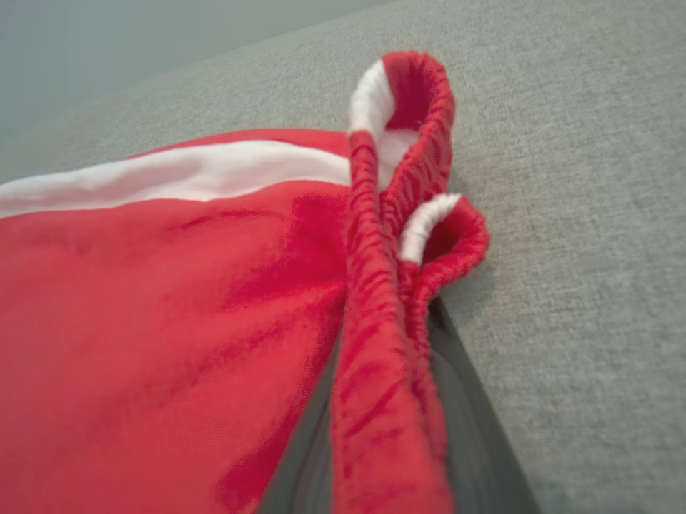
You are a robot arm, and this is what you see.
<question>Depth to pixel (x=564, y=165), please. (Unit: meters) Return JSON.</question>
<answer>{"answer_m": 0.099}</answer>
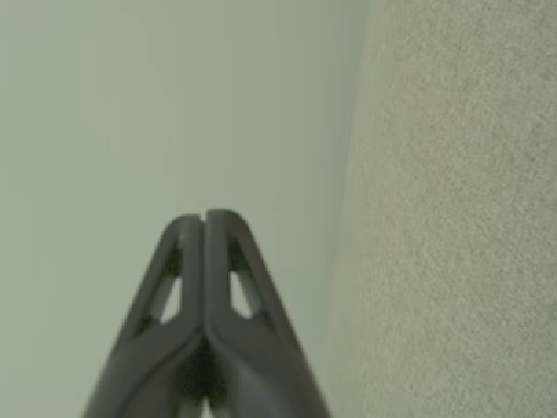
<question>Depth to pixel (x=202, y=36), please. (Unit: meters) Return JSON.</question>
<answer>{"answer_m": 0.732}</answer>
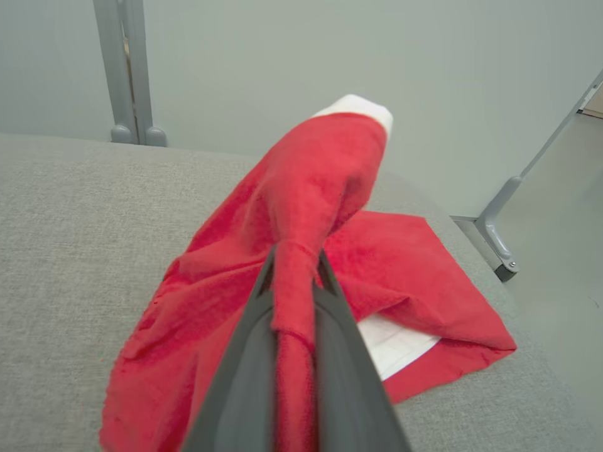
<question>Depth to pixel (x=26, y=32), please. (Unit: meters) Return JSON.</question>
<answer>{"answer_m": 0.470}</answer>
